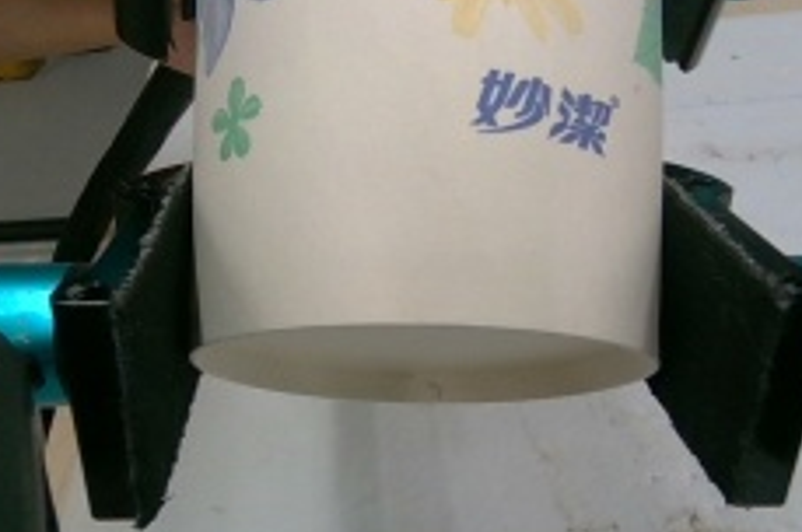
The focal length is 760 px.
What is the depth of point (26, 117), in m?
2.20
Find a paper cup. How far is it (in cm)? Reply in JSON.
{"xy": [429, 148], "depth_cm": 7.7}
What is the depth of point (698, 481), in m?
0.22
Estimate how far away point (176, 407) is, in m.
0.09
